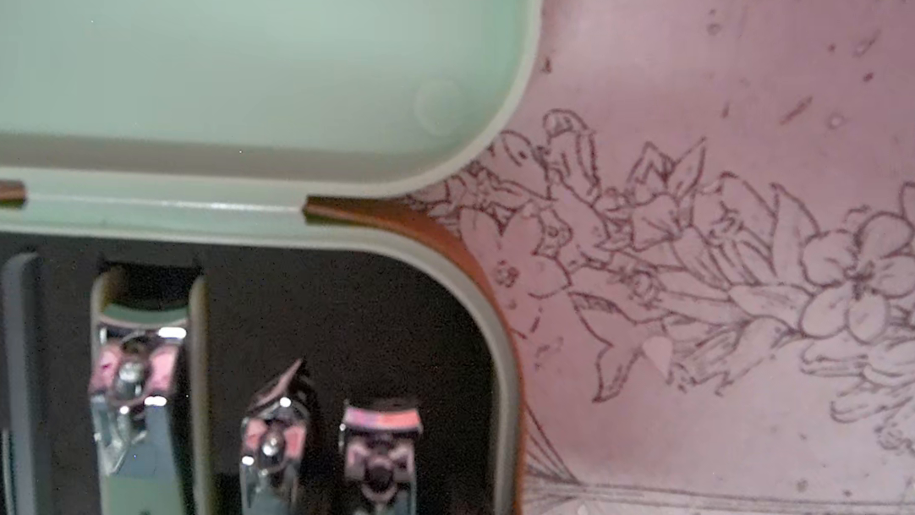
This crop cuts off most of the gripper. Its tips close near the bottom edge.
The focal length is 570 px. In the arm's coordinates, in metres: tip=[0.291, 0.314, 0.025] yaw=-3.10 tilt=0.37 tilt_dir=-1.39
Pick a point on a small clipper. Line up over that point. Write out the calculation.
Small clipper: at (377, 453)
Spot straight below the gripper: (392, 510)
Error right in the picture ≈ -0.003 m
Error up in the picture ≈ 0.011 m
Picture right, in the arm's axes = (cos(yaw), sin(yaw)) = (cos(-3.10), sin(-3.10)) = (-0.999, -0.042)
Picture up, in the arm's axes = (-sin(yaw), cos(yaw)) = (0.042, -0.999)
Move = error right × picture right + error up × picture up = -0.003 × (-0.999, -0.042) + 0.011 × (0.042, -0.999) = (0.003, -0.011) m
Goal = tip + move = (0.291, 0.314) + (0.003, -0.011) = (0.294, 0.303) m
Distance to move = √(0.003² + (-0.011)²) = 0.011 m
Already lined up (within 0.02 m)? 0.011 < 0.02, so yes
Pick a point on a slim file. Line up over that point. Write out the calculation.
Slim file: at (19, 375)
Spot straight below the gripper: (392, 510)
Error right in the picture ≈ -0.063 m
Error up in the picture ≈ 0.020 m
Picture right, in the arm's axes = (cos(yaw), sin(yaw)) = (cos(-3.10), sin(-3.10)) = (-0.999, -0.042)
Picture up, in the arm's axes = (-sin(yaw), cos(yaw)) = (0.042, -0.999)
Move = error right × picture right + error up × picture up = -0.063 × (-0.999, -0.042) + 0.020 × (0.042, -0.999) = (0.064, -0.017) m
Goal = tip + move = (0.291, 0.314) + (0.064, -0.017) = (0.355, 0.297) m
Distance to move = √(0.064² + (-0.017)²) = 0.066 m
Already lined up (within 0.02 m)? 0.066 ≥ 0.02, so no
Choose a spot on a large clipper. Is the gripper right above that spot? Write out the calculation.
Large clipper: at (153, 481)
Spot straight below the gripper: (392, 510)
Error right in the picture ≈ -0.039 m
Error up in the picture ≈ 0.005 m
Picture right, in the arm's axes = (cos(yaw), sin(yaw)) = (cos(-3.10), sin(-3.10)) = (-0.999, -0.042)
Picture up, in the arm's axes = (-sin(yaw), cos(yaw)) = (0.042, -0.999)
Move = error right × picture right + error up × picture up = -0.039 × (-0.999, -0.042) + 0.005 × (0.042, -0.999) = (0.039, -0.003) m
Goal = tip + move = (0.291, 0.314) + (0.039, -0.003) = (0.330, 0.311) m
Distance to move = √(0.039² + (-0.003)²) = 0.039 m
Lined up (within 0.02 m)? 0.039 ≥ 0.02, so no
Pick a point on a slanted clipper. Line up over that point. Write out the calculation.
Slanted clipper: at (271, 462)
Spot straight below the gripper: (392, 510)
Error right in the picture ≈ -0.020 m
Error up in the picture ≈ 0.008 m
Picture right, in the arm's axes = (cos(yaw), sin(yaw)) = (cos(-3.10), sin(-3.10)) = (-0.999, -0.042)
Picture up, in the arm's axes = (-sin(yaw), cos(yaw)) = (0.042, -0.999)
Move = error right × picture right + error up × picture up = -0.020 × (-0.999, -0.042) + 0.008 × (0.042, -0.999) = (0.020, -0.007) m
Goal = tip + move = (0.291, 0.314) + (0.020, -0.007) = (0.311, 0.307) m
Distance to move = √(0.020² + (-0.007)²) = 0.021 m
Already lined up (within 0.02 m)? 0.021 ≥ 0.02, so no
